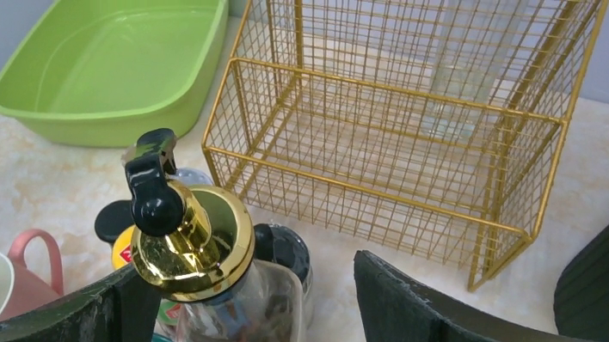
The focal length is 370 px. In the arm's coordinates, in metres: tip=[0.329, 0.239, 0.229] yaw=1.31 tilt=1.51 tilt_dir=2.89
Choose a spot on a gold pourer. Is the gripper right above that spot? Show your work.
Gold pourer: pixel (193, 241)
Spot straight below the gripper: (258, 259)
Error right in the image ≈ -0.009 m
Error up in the image ≈ -0.024 m (measured in the arm's xy plane; from this camera angle, the point appears above the landing spot)
Image right, in the arm's axes = (cos(yaw), sin(yaw)) = (cos(1.31), sin(1.31)) = (0.258, 0.966)
Image up, in the arm's axes = (-sin(yaw), cos(yaw)) = (-0.966, 0.258)
Move = error right · image right + error up · image up = -0.009 · (0.258, 0.966) + (-0.024) · (-0.966, 0.258) = (0.021, -0.015) m
New position = tip + move = (0.329, 0.239) + (0.021, -0.015) = (0.350, 0.224) m
Distance to move = √(0.021² + (-0.015)²) = 0.026 m
Lined up (within 0.02 m)? 0.026 ≥ 0.02, so no
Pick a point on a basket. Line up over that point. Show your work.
Basket: pixel (320, 149)
Spot straight below the gripper: (258, 259)
Error right in the image ≈ 0.047 m
Error up in the image ≈ 0.255 m
Image right, in the arm's axes = (cos(yaw), sin(yaw)) = (cos(1.31), sin(1.31)) = (0.258, 0.966)
Image up, in the arm's axes = (-sin(yaw), cos(yaw)) = (-0.966, 0.258)
Move = error right · image right + error up · image up = 0.047 · (0.258, 0.966) + 0.255 · (-0.966, 0.258) = (-0.234, 0.111) m
New position = tip + move = (0.329, 0.239) + (-0.234, 0.111) = (0.095, 0.350) m
Distance to move = √((-0.234)² + 0.111²) = 0.259 m
Lined up already (within 0.02 m)? 0.259 ≥ 0.02, so no
